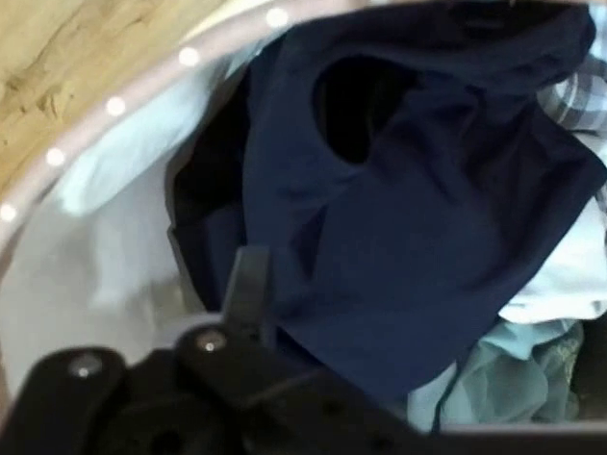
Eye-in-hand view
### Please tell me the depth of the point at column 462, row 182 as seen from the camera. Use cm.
27.7 centimeters

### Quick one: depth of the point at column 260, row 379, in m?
0.104 meters

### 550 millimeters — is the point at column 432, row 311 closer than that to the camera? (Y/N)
Y

